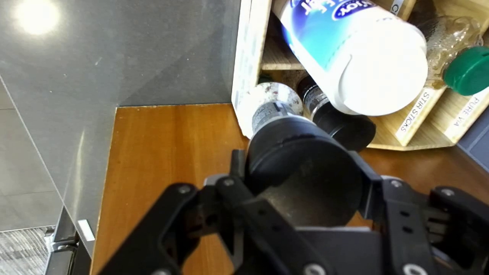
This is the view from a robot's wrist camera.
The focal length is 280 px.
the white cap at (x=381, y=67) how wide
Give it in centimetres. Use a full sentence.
A gripper closing on the white cap at (x=381, y=67) needs an opening of about 6.5 centimetres.
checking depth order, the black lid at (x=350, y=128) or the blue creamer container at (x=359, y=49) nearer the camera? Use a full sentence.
Between the black lid at (x=350, y=128) and the blue creamer container at (x=359, y=49), the one more in the foreground is the blue creamer container.
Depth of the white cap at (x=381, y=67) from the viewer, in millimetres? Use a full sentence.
Relative to the camera, the white cap at (x=381, y=67) sits at a depth of 197 millimetres.
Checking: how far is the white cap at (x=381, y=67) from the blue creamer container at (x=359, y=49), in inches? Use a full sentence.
Measured point to point, the white cap at (x=381, y=67) and the blue creamer container at (x=359, y=49) are 0.8 inches apart.
